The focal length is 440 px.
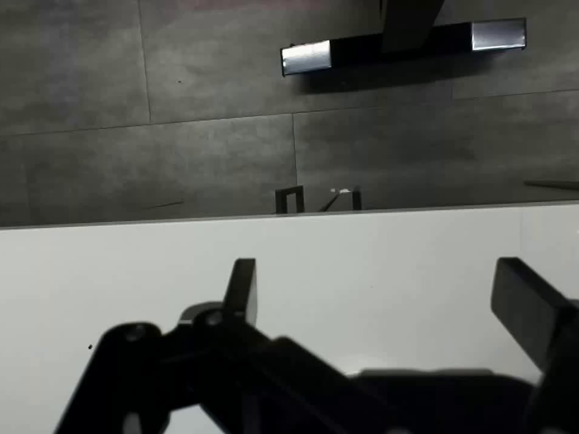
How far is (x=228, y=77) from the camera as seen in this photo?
139.3cm

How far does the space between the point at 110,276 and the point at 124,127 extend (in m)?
1.05

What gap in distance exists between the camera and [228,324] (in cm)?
11.4

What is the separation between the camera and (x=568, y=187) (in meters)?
1.25

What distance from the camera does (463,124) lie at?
128.4cm

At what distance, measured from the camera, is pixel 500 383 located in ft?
0.31

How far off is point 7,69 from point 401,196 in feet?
4.57

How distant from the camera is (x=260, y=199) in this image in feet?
4.65

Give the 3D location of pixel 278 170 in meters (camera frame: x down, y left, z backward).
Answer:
(-0.147, 0.035, -1.396)

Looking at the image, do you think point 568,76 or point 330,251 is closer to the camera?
point 330,251

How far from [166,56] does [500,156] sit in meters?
1.07

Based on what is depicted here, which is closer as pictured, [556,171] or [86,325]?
[86,325]

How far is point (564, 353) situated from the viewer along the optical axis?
0.09 meters

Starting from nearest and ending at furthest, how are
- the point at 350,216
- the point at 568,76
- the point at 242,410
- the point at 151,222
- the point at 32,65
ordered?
1. the point at 242,410
2. the point at 350,216
3. the point at 151,222
4. the point at 568,76
5. the point at 32,65

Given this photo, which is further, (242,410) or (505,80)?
(505,80)

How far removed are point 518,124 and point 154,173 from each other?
112.7 centimetres

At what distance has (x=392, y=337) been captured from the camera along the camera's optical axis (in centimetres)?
49.0

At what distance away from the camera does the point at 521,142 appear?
1264mm

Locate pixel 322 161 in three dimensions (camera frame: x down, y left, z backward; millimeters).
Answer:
(-173, -103, -1368)

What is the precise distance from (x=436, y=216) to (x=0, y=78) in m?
1.64

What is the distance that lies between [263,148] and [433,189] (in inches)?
21.01

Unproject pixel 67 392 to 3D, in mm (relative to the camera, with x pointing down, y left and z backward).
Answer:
(223, 282, -564)

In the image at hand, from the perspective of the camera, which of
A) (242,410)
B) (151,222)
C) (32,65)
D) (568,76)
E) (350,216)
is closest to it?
(242,410)
